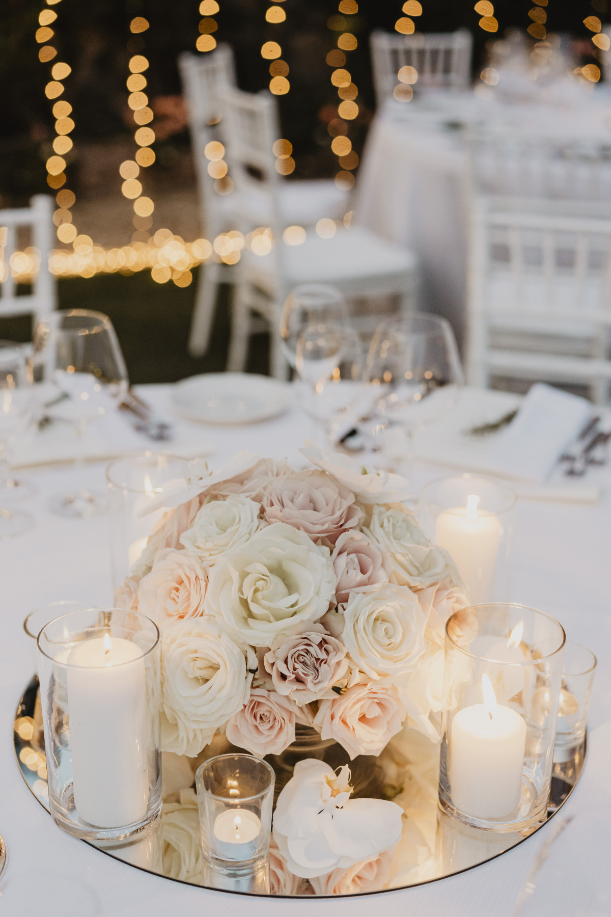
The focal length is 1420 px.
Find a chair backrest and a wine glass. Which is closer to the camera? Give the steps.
Chair backrest: at (206, 119), depth ~ 378.2 cm
Wine glass: at (78, 384), depth ~ 152.0 cm
Depths: 152.0 < 378.2
Answer: wine glass
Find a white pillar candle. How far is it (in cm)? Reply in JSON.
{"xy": [109, 731], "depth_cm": 101.9}
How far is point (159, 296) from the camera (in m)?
4.686
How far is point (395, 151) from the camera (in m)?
3.514
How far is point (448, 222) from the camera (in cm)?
331.9
